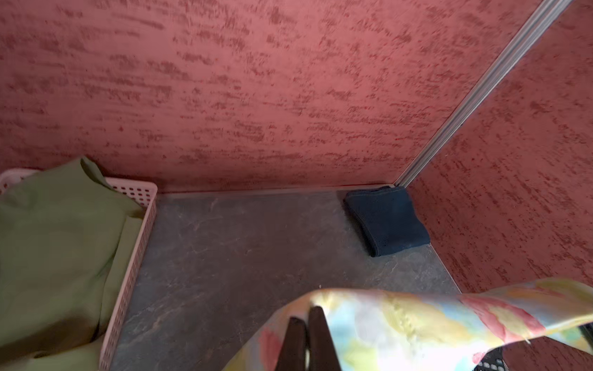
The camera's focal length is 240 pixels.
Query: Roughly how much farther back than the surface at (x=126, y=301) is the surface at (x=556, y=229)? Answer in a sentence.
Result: The distance from the camera to the surface at (x=556, y=229) exceeds that to the surface at (x=126, y=301) by 9.6 centimetres.
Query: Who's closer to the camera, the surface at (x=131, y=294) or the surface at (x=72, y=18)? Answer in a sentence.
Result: Checking the surface at (x=131, y=294) against the surface at (x=72, y=18), the one with less depth is the surface at (x=72, y=18).
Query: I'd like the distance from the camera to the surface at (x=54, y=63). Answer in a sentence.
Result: From the lens, the surface at (x=54, y=63) is about 38.1 centimetres away.
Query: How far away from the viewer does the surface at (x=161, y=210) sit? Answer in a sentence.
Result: Measured from the camera, the surface at (x=161, y=210) is 60.2 centimetres away.
